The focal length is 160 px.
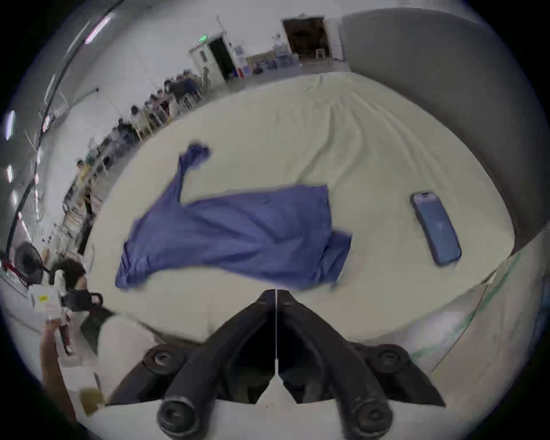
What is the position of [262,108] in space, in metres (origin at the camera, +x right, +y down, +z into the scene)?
(-0.057, -0.501, 0.621)

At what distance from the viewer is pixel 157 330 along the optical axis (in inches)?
9.42

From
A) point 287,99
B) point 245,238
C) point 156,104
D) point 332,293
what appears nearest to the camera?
point 332,293

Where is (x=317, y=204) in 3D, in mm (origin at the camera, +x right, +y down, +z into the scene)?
(80, -30, 301)

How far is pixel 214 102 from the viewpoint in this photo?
0.940m

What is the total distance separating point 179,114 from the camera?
11.120 feet

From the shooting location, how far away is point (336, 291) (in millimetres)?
223

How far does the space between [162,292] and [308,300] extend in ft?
1.003

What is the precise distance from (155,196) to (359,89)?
1.060m

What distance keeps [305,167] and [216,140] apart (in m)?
0.389

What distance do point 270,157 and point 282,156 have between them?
3.1cm

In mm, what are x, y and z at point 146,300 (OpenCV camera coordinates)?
(-307, 191, 277)

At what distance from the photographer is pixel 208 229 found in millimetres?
323

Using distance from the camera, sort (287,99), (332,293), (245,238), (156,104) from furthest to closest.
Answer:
(156,104), (287,99), (245,238), (332,293)

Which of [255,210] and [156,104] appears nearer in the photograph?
[255,210]

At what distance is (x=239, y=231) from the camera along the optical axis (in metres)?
0.304

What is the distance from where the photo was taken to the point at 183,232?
0.331 meters

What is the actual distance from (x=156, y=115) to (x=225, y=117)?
17.336 ft

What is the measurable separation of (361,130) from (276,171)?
0.303 m

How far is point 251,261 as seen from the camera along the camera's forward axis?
0.270 m

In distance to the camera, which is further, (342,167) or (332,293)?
(342,167)

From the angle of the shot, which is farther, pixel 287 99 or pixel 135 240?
pixel 287 99

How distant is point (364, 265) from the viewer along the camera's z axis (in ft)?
0.758
